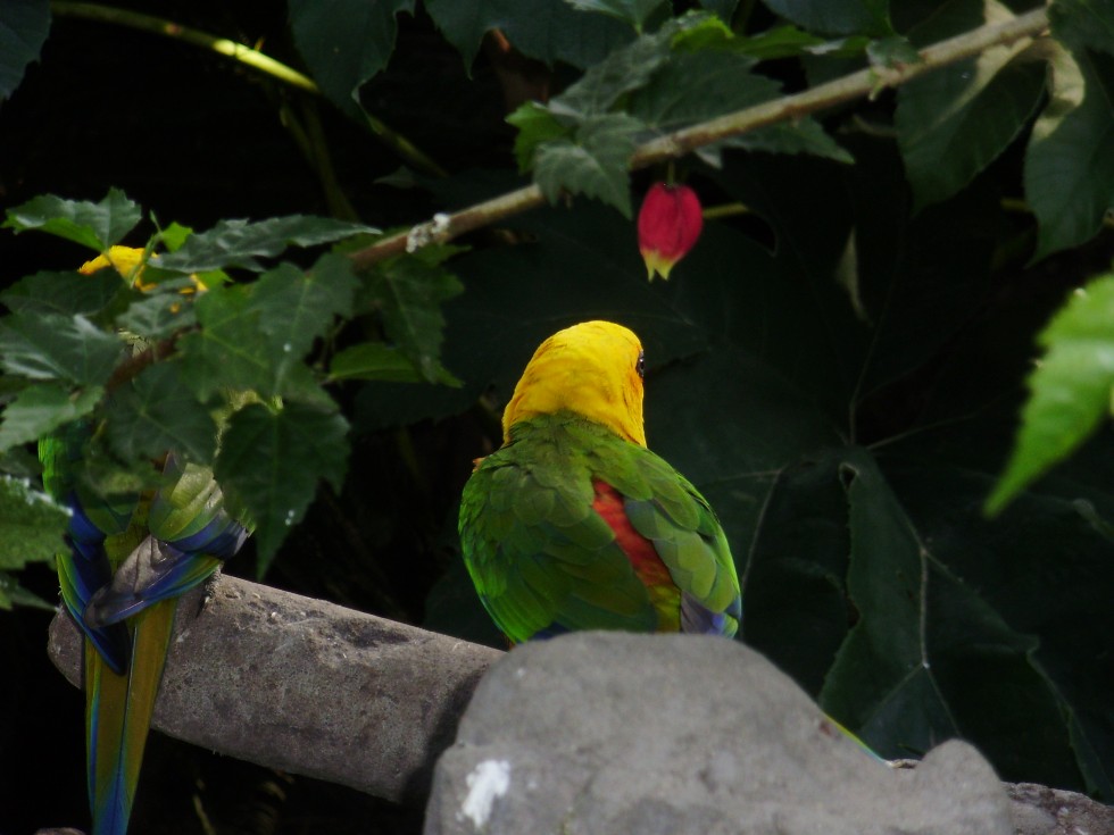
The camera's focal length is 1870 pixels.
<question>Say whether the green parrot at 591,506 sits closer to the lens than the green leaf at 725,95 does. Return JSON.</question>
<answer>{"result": false}</answer>
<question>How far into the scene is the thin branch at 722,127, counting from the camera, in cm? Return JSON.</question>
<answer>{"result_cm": 74.8}</answer>
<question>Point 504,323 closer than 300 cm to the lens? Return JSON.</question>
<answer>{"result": true}</answer>
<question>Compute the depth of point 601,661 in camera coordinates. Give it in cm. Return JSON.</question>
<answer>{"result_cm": 85.4}</answer>
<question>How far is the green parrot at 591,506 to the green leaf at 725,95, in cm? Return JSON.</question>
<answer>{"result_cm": 30.6}</answer>
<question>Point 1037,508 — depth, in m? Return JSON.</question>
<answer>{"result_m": 1.406}</answer>
